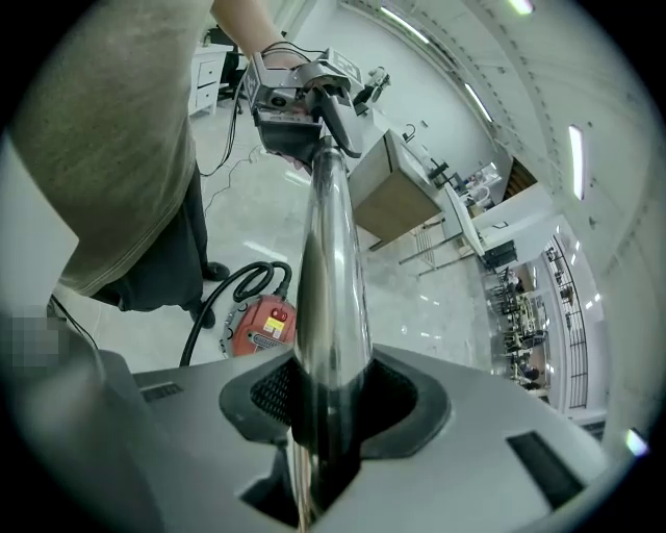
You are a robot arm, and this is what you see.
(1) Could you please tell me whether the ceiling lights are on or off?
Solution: The ceiling lights are on.
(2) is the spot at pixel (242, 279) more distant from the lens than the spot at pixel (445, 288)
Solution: No
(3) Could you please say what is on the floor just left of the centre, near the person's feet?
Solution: A red machine with a black hose
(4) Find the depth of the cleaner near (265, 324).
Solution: 0.5 meters
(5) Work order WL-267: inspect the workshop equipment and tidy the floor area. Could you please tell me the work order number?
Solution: WL-267
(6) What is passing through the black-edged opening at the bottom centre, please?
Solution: A shiny metal pole
